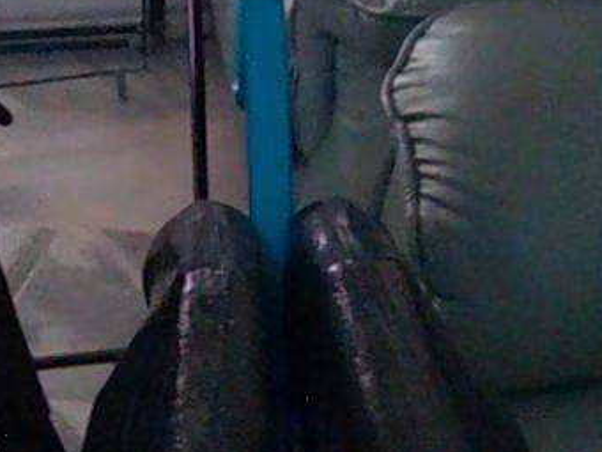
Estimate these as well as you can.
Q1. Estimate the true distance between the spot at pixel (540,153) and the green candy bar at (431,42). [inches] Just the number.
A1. no green candy bar in view

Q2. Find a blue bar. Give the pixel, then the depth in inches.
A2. (271,36), 4.1 in

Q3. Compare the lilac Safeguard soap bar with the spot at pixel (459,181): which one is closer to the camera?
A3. no lilac Safeguard soap bar in view

